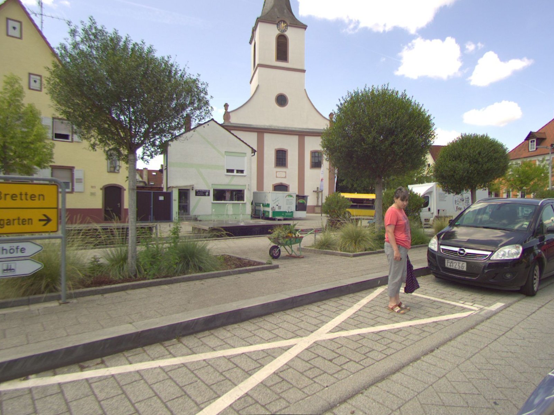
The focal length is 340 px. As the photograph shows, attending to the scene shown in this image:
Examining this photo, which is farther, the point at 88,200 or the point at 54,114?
the point at 88,200

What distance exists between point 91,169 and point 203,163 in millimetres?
8541

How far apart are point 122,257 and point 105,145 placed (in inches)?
77.1

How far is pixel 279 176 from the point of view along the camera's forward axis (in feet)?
157

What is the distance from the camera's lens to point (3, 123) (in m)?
13.0

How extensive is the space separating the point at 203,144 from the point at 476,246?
25.2 meters

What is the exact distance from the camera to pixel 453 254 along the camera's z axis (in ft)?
19.1

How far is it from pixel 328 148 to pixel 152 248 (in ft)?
21.4

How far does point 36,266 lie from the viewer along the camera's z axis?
4188mm

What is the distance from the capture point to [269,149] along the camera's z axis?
156 ft

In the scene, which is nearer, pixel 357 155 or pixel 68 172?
pixel 357 155

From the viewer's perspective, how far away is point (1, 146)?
13.5 meters

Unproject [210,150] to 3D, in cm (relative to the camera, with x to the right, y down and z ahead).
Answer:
(-552, -457, 2861)

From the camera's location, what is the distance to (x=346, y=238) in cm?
931

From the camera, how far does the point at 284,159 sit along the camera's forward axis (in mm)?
48175

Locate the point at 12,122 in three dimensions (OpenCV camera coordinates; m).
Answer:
(-10.09, -3.15, 13.31)

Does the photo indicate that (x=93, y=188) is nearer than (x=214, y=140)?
Yes

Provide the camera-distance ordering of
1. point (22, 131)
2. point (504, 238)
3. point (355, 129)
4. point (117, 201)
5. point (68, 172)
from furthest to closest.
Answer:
point (117, 201) > point (68, 172) > point (22, 131) > point (355, 129) > point (504, 238)

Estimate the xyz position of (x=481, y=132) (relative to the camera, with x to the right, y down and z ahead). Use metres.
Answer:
(8.88, -3.13, 14.69)

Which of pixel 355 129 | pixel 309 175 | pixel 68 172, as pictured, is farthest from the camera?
pixel 309 175

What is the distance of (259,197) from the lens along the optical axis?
32469mm

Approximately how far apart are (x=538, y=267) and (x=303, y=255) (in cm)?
454

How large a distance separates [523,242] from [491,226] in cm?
66
